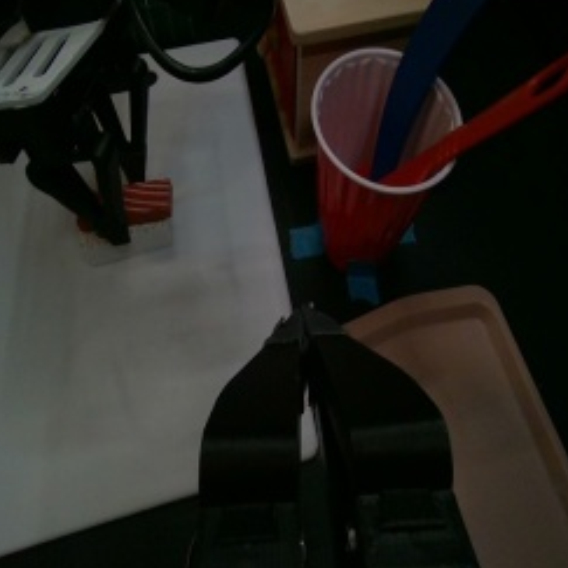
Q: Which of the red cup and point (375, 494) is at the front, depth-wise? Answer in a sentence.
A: Weighing the red cup against point (375, 494) for camera distance, the nearer is point (375, 494).
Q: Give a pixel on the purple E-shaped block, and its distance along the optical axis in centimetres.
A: This photo doesn't show any purple E-shaped block.
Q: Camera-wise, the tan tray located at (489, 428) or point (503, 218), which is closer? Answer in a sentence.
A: From the camera's viewpoint, the closer of the tan tray located at (489, 428) and point (503, 218) is the tan tray located at (489, 428).
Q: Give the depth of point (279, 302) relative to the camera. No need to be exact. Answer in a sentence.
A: The depth of point (279, 302) is 31 cm.
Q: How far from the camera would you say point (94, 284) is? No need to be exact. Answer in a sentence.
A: The depth of point (94, 284) is 31 cm.
